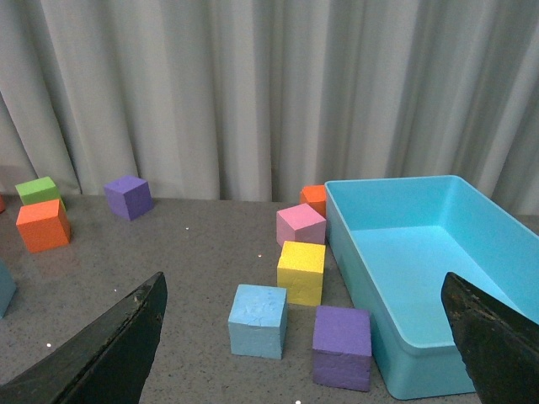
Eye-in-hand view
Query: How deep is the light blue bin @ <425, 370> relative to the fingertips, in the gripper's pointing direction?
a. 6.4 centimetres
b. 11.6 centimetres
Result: b.
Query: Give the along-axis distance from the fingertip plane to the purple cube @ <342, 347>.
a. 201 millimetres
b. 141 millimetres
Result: b.
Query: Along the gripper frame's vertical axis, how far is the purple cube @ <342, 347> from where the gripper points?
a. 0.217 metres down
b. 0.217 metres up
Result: a.
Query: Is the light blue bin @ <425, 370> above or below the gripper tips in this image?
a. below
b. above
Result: a.
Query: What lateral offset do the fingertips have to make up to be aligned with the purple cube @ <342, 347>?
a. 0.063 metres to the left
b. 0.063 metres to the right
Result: b.
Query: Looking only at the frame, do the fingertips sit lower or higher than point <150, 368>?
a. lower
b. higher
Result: b.
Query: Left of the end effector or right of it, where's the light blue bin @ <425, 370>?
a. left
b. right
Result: b.
